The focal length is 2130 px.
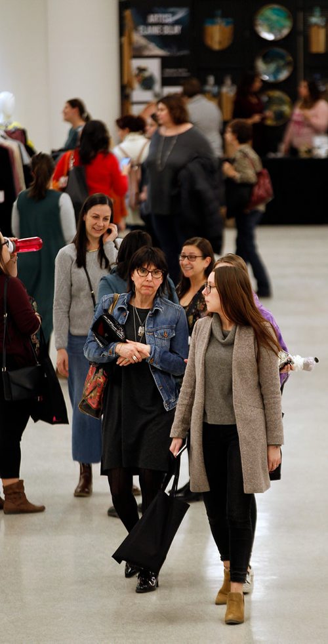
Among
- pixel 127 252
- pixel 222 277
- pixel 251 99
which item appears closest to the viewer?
pixel 222 277

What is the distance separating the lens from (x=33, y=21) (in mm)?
22687

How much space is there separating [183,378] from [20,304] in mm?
1619

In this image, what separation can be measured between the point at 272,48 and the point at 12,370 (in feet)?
87.4

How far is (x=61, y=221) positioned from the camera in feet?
44.4

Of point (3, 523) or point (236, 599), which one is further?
point (3, 523)

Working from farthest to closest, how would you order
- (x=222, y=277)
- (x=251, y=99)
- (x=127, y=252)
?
1. (x=251, y=99)
2. (x=127, y=252)
3. (x=222, y=277)

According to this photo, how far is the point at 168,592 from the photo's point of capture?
8.55 metres

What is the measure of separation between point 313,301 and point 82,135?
22.1 feet

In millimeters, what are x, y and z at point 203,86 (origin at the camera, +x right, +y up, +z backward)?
(666, 3957, -35812)

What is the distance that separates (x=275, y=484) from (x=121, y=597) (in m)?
2.97

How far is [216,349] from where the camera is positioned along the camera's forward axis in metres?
7.77

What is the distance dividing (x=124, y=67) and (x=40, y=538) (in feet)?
75.2

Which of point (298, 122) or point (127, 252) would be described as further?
point (298, 122)

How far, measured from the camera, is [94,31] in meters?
27.2

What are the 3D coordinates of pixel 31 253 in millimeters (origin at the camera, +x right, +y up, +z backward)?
(-861, 444, -13828)

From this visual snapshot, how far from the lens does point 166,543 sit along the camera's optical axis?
26.2ft

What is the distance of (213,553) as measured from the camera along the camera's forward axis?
9.39m

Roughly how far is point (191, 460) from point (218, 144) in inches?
850

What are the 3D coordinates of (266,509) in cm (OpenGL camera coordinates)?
(51, -93, -1059)

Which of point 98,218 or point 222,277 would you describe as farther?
point 98,218

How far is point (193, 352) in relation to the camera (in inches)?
311

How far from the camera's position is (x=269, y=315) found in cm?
807
